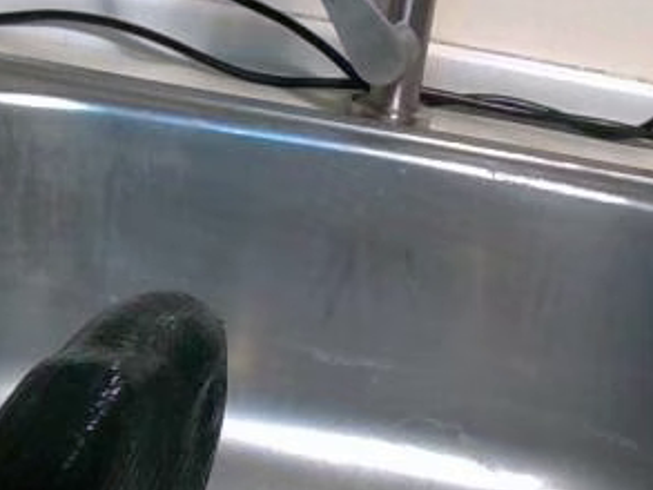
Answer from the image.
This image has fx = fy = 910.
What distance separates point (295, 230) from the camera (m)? 0.473 m
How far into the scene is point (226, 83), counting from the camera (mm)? 526 mm
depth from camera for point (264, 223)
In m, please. 0.473 m
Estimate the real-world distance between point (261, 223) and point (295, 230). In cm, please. 1.7 cm
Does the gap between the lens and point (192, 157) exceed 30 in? no
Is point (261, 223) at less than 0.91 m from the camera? yes
